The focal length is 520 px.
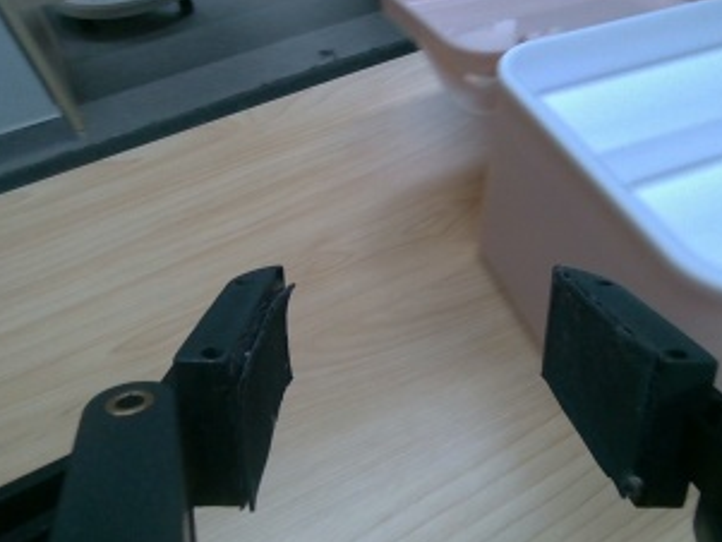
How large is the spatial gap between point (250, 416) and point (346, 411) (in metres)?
0.206

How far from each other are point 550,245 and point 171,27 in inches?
71.31

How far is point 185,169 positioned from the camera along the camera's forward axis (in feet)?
1.311

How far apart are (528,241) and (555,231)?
0.027 meters

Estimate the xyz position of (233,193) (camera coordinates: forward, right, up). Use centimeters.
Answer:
(38.1, -9.3, 5.7)

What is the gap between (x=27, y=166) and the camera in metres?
1.323

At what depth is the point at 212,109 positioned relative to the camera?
1430 mm

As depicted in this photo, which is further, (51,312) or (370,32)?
(370,32)

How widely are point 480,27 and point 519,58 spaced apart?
0.123 meters

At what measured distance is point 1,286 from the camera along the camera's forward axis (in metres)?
0.339

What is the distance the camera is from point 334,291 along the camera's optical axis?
0.323m

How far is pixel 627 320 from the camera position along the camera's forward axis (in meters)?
0.078

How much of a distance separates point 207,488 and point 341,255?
0.269m

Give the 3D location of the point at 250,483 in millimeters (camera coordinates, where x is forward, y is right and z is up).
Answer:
(76, -16, -31)

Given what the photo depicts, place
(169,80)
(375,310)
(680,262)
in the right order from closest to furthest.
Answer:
1. (680,262)
2. (375,310)
3. (169,80)

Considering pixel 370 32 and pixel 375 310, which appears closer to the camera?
pixel 375 310

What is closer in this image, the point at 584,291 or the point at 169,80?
the point at 584,291

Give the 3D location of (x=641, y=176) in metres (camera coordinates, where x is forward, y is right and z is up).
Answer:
(0.228, 0.124, 0.042)

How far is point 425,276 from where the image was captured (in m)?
0.326

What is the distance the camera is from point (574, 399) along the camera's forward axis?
90 millimetres

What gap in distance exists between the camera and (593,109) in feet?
0.817

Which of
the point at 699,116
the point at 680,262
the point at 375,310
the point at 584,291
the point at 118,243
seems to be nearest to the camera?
the point at 584,291

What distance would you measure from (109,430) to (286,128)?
0.390 meters
